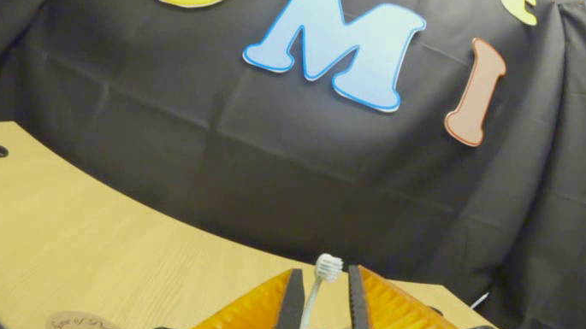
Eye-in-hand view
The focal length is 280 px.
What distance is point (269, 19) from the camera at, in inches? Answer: 24.3
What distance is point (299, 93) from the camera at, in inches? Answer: 25.7
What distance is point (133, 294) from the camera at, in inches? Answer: 10.6
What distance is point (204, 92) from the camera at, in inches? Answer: 24.6
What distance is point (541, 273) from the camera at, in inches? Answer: 19.8
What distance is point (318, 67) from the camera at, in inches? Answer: 25.5
